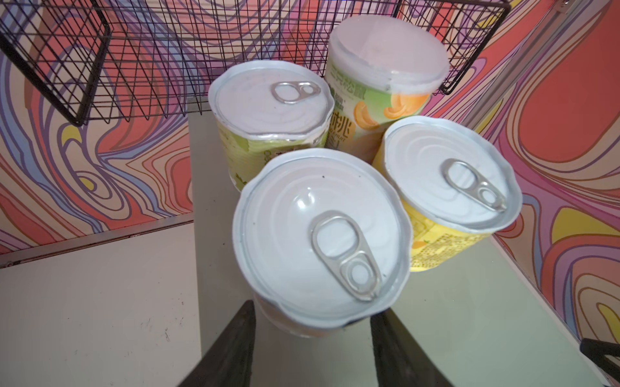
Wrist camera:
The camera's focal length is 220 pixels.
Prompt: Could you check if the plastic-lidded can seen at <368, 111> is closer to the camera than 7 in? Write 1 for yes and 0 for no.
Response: 1

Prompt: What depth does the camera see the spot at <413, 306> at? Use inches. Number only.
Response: 5.4

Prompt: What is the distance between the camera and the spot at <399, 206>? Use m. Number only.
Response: 0.095

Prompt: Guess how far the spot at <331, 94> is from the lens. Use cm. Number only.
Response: 14.4

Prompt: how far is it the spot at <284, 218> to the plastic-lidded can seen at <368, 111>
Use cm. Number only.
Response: 8.6

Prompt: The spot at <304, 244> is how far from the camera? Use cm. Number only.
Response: 8.2

